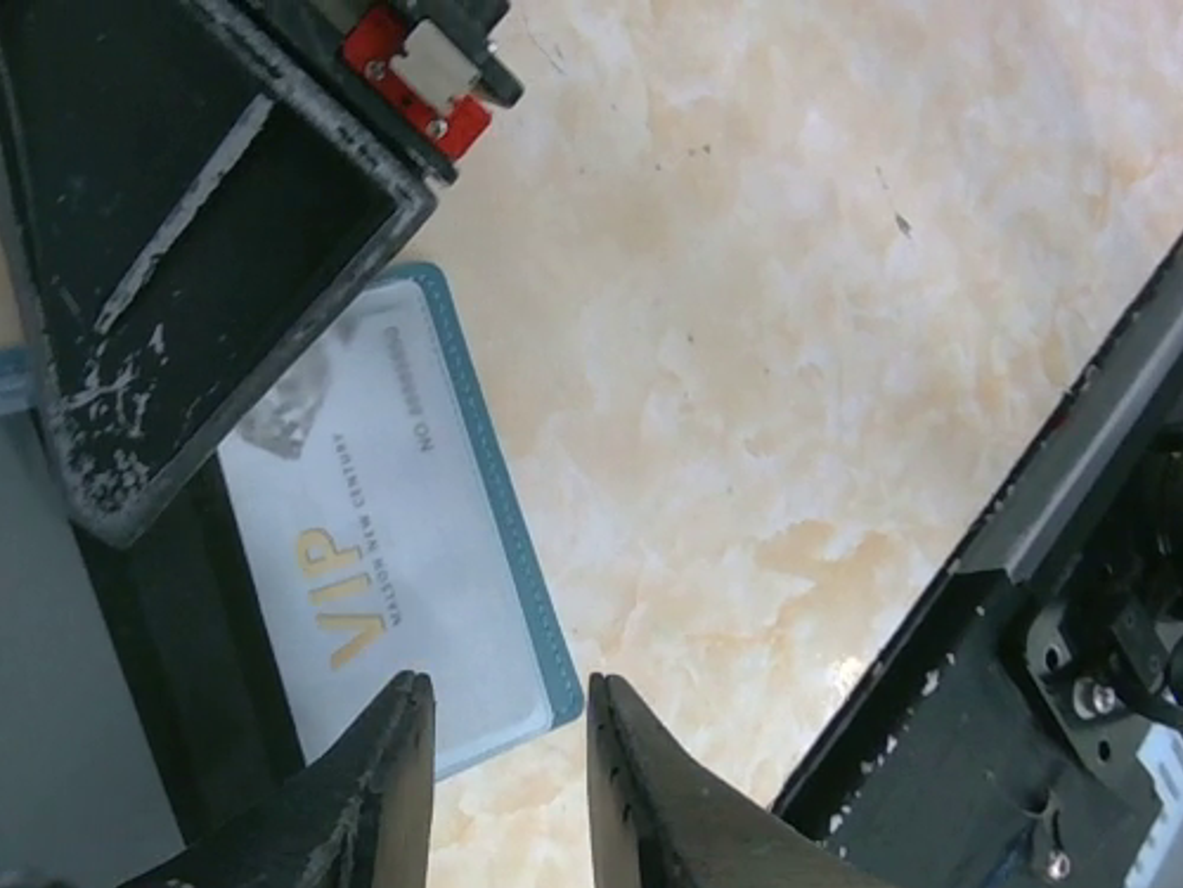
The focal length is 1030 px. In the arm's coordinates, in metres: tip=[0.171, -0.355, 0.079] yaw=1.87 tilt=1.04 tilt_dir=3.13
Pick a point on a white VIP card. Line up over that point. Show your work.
White VIP card: pixel (377, 510)
Spot straight below the gripper: (350, 691)
Offset right in the picture ~ 0.000 m
Offset up in the picture ~ 0.036 m
Picture right, in the arm's axes = (cos(yaw), sin(yaw)) = (cos(1.87), sin(1.87)) = (-0.295, 0.956)
Picture up, in the arm's axes = (-sin(yaw), cos(yaw)) = (-0.956, -0.295)
Move = offset right * picture right + offset up * picture up = 0.000 * (-0.295, 0.956) + 0.036 * (-0.956, -0.295) = (-0.034, -0.011) m
New position = tip + move = (0.171, -0.355) + (-0.034, -0.011) = (0.137, -0.366) m
Distance to move = sqrt((-0.034)**2 + (-0.011)**2) = 0.036 m
Lined up already (within 0.02 m)? 0.036 >= 0.02, so no
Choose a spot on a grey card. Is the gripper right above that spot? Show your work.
Grey card: pixel (76, 818)
Spot straight below the gripper: (350, 691)
Offset right in the picture ~ -0.052 m
Offset up in the picture ~ -0.020 m
Picture right, in the arm's axes = (cos(yaw), sin(yaw)) = (cos(1.87), sin(1.87)) = (-0.295, 0.956)
Picture up, in the arm's axes = (-sin(yaw), cos(yaw)) = (-0.956, -0.295)
Move = offset right * picture right + offset up * picture up = -0.052 * (-0.295, 0.956) + (-0.020) * (-0.956, -0.295) = (0.034, -0.044) m
New position = tip + move = (0.171, -0.355) + (0.034, -0.044) = (0.205, -0.399) m
Distance to move = sqrt(0.034**2 + (-0.044)**2) = 0.056 m
Lined up (within 0.02 m)? 0.056 >= 0.02, so no
